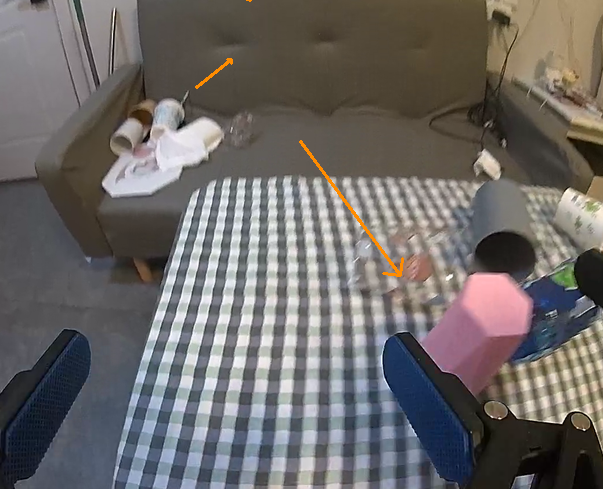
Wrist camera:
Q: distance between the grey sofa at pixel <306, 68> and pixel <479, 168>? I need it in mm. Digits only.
584
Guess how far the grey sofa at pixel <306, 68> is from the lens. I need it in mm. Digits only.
1002
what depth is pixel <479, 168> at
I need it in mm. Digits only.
842
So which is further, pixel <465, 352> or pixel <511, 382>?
pixel <511, 382>
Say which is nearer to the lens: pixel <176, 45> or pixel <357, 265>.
pixel <357, 265>
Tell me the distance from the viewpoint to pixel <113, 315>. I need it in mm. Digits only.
865
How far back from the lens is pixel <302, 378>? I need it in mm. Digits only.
254
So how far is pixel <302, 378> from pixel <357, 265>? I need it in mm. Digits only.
104
